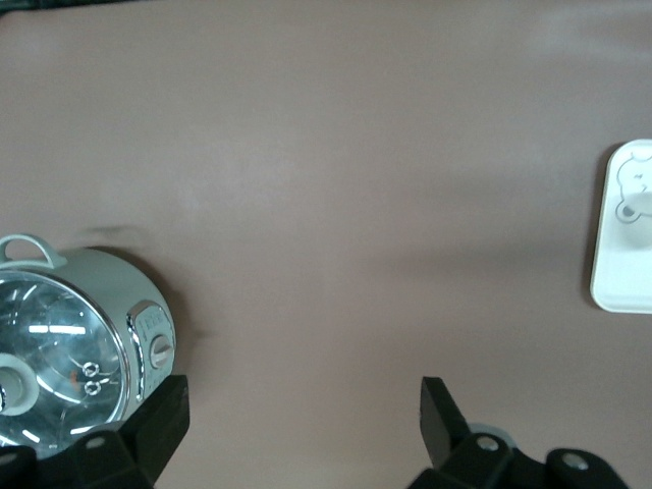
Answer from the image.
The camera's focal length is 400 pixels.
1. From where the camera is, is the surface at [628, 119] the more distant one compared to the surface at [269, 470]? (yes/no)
no
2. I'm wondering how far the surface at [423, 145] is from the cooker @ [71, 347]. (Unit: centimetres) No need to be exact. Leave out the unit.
53
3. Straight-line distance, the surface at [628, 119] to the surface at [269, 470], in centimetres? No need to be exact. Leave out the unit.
69
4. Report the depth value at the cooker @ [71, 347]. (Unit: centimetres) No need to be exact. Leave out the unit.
51
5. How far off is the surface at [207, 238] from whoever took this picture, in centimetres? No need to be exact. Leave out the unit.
55
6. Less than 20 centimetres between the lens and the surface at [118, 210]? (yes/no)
no
